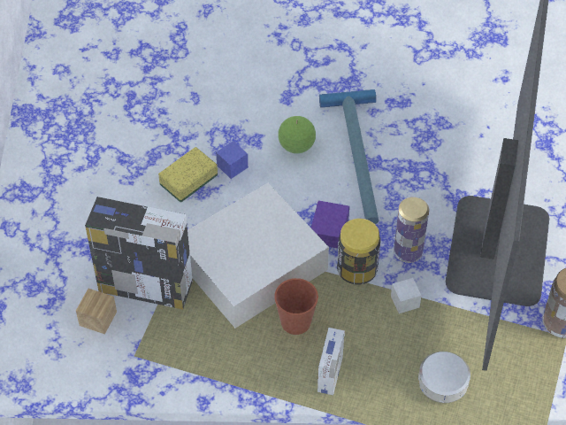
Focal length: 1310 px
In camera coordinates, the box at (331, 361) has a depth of 2.14m.
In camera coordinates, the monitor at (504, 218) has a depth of 2.24m.
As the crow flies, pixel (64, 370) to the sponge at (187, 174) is 0.44m.
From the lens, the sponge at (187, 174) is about 2.44m away.
